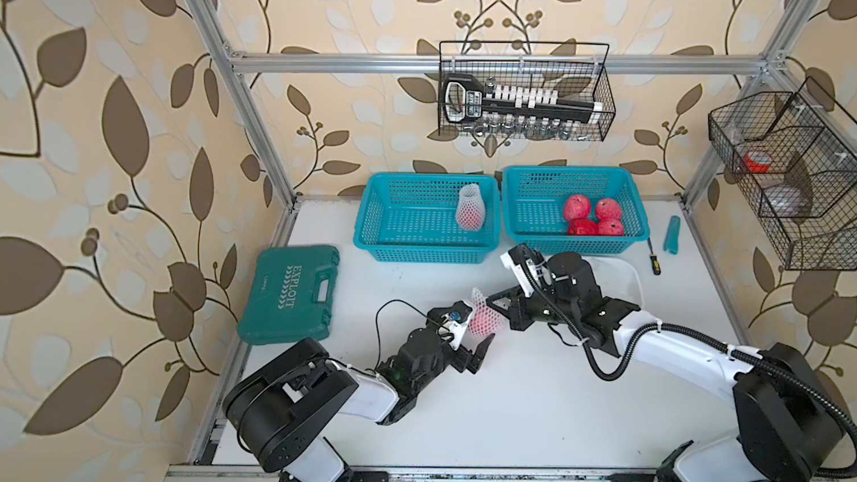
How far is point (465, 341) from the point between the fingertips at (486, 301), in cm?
9.4
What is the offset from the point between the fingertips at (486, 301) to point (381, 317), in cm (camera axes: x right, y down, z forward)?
-19.3, 1.9, -7.2
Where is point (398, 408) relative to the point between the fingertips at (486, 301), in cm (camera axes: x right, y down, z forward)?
-15.1, 15.2, -14.8
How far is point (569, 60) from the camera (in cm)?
92.1
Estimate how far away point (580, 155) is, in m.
1.147
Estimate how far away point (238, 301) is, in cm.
98.7
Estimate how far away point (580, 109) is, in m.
0.841
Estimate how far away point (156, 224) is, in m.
0.758
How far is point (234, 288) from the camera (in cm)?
99.3
